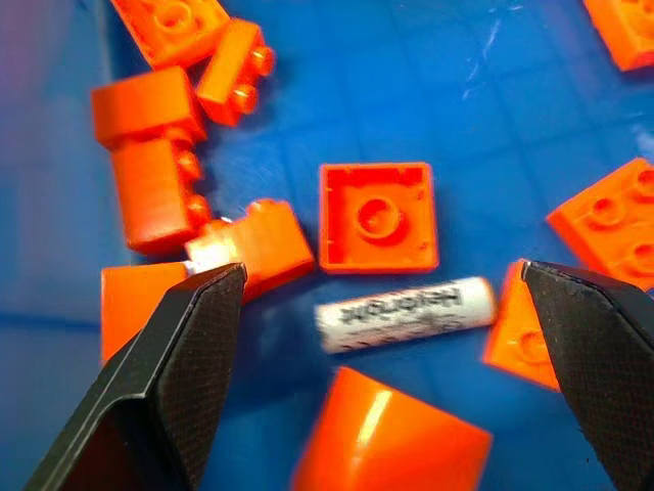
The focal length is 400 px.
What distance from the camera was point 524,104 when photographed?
135 millimetres

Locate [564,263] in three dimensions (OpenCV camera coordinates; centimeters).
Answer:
(7.1, 0.5, 11.8)

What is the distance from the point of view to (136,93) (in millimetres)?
122

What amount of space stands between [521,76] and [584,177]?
42 millimetres

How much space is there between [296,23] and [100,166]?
86mm

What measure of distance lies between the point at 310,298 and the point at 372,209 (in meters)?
0.031

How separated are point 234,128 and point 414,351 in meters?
0.090

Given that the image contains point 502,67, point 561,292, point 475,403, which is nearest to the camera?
point 561,292

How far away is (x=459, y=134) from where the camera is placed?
13.2cm

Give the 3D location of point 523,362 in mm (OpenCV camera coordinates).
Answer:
(51, 30, 102)

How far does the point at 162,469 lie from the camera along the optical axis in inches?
2.50

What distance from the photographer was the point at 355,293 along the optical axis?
0.384 feet

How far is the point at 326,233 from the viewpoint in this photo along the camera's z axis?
0.111 metres

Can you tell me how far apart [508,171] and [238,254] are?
0.088m

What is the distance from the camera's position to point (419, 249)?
11.3cm

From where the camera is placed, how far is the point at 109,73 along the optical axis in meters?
0.139

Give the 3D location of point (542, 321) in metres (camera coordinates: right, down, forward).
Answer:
(0.052, 0.018, 0.095)

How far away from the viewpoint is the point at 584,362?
3.13 inches

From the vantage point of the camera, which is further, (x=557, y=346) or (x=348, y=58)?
(x=348, y=58)

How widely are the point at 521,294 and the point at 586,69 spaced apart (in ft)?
0.292

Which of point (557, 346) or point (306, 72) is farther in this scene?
point (306, 72)

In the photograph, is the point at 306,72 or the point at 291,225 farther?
the point at 306,72

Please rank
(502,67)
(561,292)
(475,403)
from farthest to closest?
(502,67), (475,403), (561,292)
